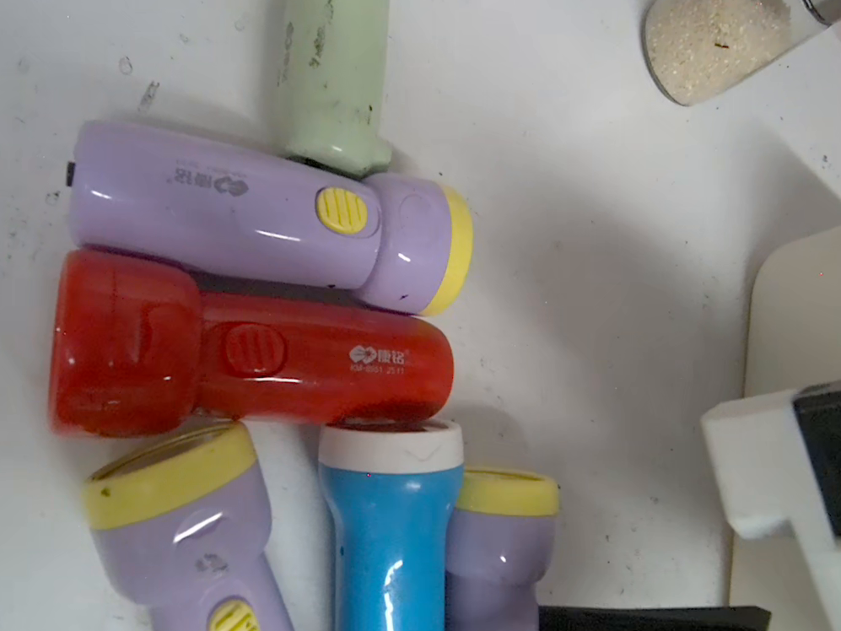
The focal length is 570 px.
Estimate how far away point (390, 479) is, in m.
0.169
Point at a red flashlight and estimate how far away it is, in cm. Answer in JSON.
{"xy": [161, 351], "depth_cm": 14.0}
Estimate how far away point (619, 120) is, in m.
0.311
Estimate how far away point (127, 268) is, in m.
0.142
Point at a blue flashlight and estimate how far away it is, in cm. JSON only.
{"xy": [391, 471], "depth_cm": 16.9}
